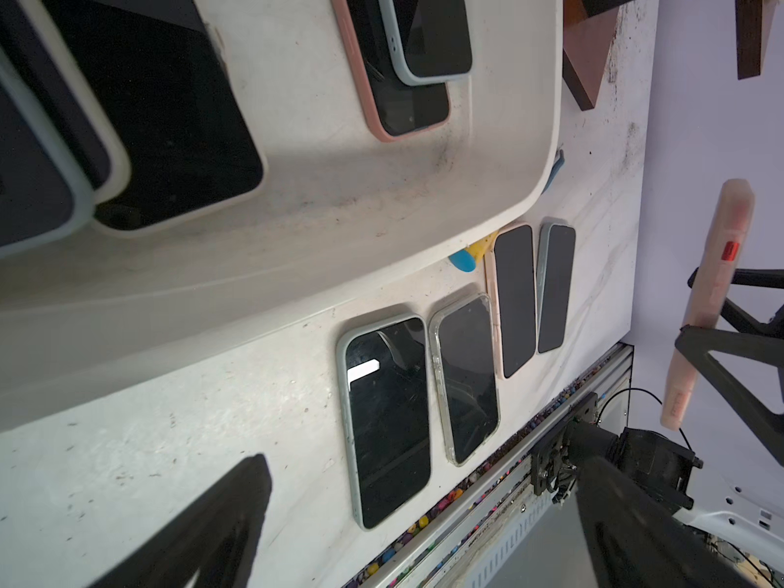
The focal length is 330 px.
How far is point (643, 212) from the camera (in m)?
0.65
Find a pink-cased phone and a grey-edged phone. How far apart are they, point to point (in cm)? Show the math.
Pink-cased phone: at (349, 35), depth: about 19.6 cm
Grey-edged phone: at (558, 235), depth: about 40.1 cm
Difference across the image: about 22.0 cm
Depth difference = 40.1 - 19.6 = 20.5 cm
Total distance = sqrt(difference across the image^2 + depth difference^2) = sqrt(22.0^2 + 20.5^2) = 30.1 cm
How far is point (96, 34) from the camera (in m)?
0.12
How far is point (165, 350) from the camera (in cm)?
9.7
